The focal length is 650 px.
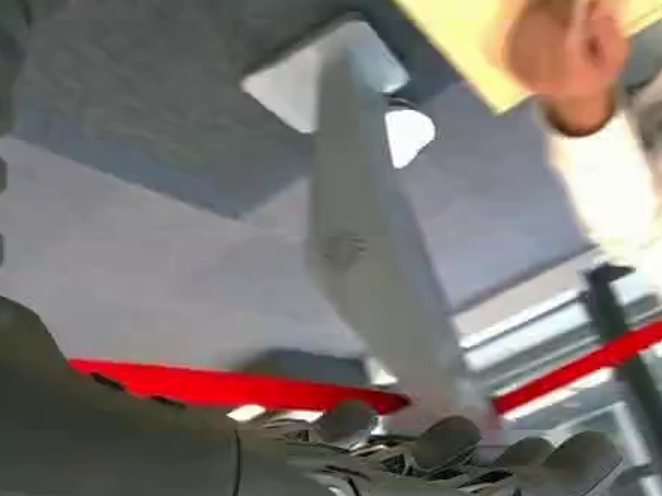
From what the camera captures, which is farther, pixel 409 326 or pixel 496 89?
pixel 409 326

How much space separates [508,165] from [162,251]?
4.018ft

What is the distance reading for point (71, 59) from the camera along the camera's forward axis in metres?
1.495

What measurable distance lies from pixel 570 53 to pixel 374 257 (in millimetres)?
857

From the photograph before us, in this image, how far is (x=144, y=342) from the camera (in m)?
2.868

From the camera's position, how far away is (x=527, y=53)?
0.538 meters

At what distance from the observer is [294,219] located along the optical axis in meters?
2.299

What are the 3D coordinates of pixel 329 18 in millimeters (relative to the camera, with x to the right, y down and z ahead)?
(4, -523, 1547)

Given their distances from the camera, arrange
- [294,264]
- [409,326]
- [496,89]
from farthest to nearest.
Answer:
[294,264]
[409,326]
[496,89]

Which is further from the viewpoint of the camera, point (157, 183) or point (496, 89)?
point (157, 183)

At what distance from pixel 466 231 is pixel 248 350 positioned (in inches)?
49.37

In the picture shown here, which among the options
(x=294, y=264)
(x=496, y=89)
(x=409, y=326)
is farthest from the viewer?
(x=294, y=264)

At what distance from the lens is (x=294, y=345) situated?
3412 mm

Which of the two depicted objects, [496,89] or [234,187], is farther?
[234,187]

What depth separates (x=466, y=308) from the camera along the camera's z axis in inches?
139.12

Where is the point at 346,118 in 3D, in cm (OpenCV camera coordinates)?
(4.0, -28.8, 149.5)

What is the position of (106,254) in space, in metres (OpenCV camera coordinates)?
(-0.686, 0.024, 2.186)

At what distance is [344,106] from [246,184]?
62.2cm

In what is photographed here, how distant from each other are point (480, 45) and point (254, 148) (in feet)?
4.562

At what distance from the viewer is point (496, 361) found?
3568 mm

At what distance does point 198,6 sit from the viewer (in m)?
1.446

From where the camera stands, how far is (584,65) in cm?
51.5

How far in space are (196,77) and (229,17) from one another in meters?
0.190
